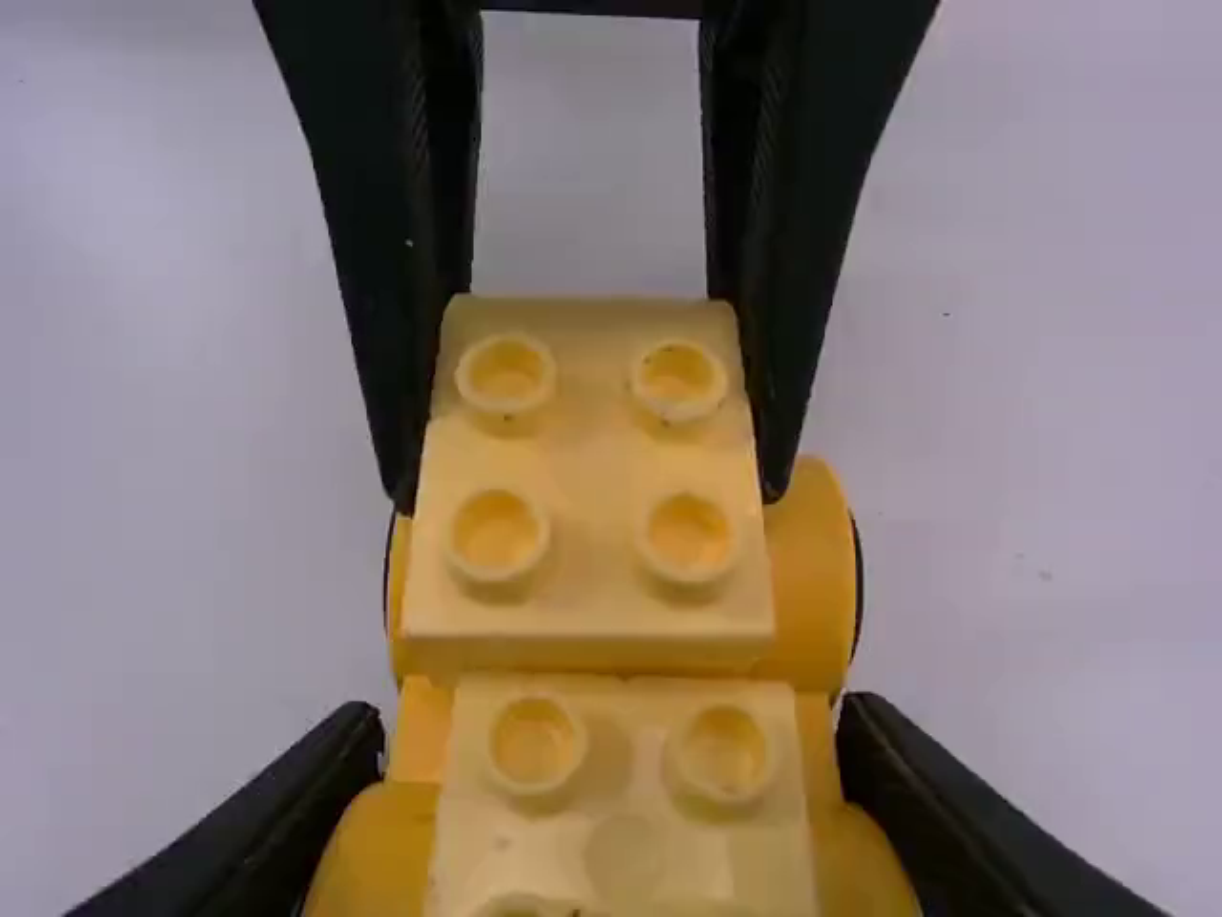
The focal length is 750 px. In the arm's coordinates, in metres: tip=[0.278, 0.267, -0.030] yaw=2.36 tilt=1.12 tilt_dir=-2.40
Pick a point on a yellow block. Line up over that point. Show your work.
Yellow block: pixel (587, 533)
Spot straight below the gripper: (618, 742)
Gap right in the image ~ -0.006 m
Gap up in the image ~ 0.006 m
Image right, in the arm's axes = (cos(yaw), sin(yaw)) = (cos(2.36), sin(2.36)) = (-0.710, 0.704)
Image up, in the arm's axes = (-sin(yaw), cos(yaw)) = (-0.704, -0.710)
Move = gap right * image right + gap up * image up = -0.006 * (-0.710, 0.704) + 0.006 * (-0.704, -0.710) = (0.000, -0.008) m
Goal = tip + move = (0.278, 0.267) + (0.000, -0.008) = (0.278, 0.259) m
Distance to move = sqrt(0.000**2 + (-0.008)**2) = 0.008 m
Lined up already (within 0.02 m)? 0.008 < 0.02, so yes
